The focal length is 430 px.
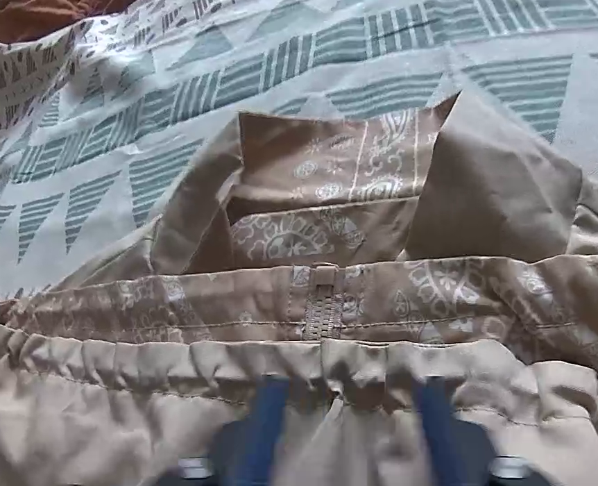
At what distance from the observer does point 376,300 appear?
153 mm

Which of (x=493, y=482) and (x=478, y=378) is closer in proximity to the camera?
(x=493, y=482)

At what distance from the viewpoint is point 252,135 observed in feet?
0.748

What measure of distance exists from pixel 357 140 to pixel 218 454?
0.165 m

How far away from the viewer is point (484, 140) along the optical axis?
0.510 feet

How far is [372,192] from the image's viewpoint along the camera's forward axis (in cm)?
18.9

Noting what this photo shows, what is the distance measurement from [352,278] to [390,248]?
0.93 inches

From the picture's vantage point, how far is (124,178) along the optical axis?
11.69 inches

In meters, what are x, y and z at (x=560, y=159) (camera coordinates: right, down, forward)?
(0.100, -0.035, 0.146)

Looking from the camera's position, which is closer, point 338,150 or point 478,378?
point 478,378

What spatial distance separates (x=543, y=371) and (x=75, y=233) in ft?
0.989

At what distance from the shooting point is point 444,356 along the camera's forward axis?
0.386 ft

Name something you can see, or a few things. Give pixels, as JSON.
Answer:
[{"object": "patterned bedspread", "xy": [426, 19]}]

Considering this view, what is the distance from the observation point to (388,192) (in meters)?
0.185

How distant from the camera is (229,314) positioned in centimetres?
17.5

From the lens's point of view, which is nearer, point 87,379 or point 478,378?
point 478,378

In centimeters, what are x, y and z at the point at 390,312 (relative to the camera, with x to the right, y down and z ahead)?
(3.2, 2.4, 14.9)

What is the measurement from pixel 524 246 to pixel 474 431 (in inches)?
3.14
